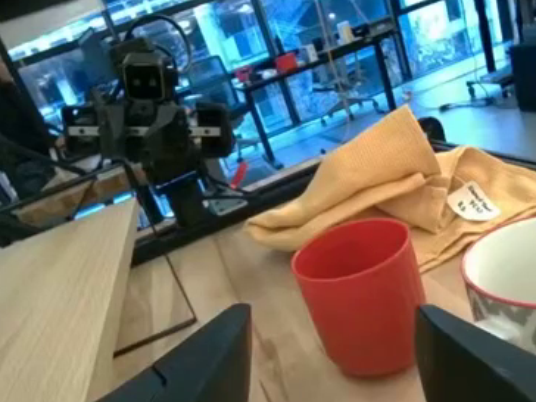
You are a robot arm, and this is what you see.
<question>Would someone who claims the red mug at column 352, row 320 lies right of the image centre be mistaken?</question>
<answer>No</answer>
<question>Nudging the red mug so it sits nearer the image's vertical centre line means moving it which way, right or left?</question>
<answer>Left</answer>
